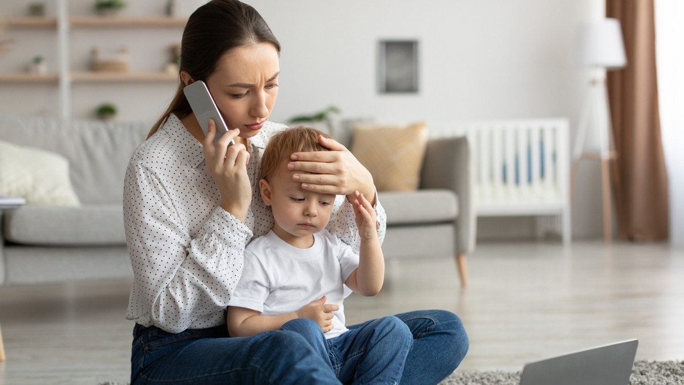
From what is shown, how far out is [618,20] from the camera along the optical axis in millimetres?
4621

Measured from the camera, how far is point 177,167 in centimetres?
107

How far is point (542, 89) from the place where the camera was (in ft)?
16.0

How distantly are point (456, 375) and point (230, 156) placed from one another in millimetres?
942

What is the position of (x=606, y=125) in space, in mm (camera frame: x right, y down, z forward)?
(1968, -503, 4746)

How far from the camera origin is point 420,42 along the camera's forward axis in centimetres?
482

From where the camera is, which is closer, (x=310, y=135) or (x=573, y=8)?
(x=310, y=135)

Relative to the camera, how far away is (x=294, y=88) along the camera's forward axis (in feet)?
15.5

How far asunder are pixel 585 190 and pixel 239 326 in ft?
14.5

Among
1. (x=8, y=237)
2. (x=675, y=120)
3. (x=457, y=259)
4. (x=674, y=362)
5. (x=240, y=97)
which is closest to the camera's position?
(x=240, y=97)

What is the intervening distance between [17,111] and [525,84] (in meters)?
3.77

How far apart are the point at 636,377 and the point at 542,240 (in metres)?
3.25

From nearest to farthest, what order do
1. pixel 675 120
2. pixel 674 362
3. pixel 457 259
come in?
1. pixel 674 362
2. pixel 457 259
3. pixel 675 120

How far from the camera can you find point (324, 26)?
15.6ft

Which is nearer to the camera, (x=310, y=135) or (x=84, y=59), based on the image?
(x=310, y=135)

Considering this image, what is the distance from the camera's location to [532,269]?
334 cm

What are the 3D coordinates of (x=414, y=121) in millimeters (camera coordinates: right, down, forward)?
(545, -537, 4816)

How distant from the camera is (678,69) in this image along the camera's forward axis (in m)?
4.26

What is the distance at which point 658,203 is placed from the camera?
14.5 ft

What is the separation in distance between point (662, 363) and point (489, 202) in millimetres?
2788

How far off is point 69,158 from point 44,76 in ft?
6.31

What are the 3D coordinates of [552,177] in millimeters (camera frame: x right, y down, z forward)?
(1470, -101, 4445)

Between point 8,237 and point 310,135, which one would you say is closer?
point 310,135
